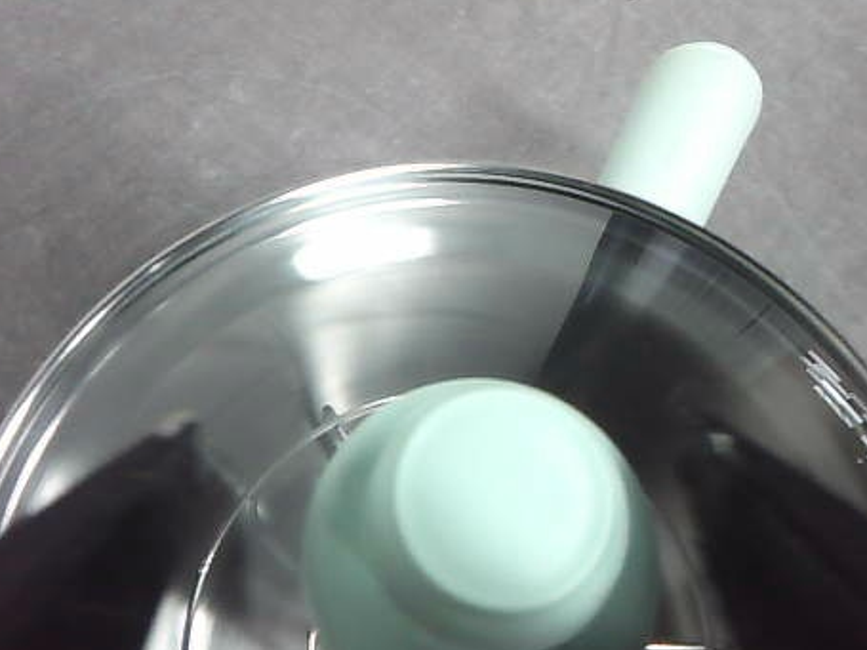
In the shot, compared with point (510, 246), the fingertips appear lower.
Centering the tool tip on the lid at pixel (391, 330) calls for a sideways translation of 1 centimeter left.
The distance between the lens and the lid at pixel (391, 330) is 17 centimeters.
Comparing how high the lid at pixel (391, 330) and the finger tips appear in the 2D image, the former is higher.
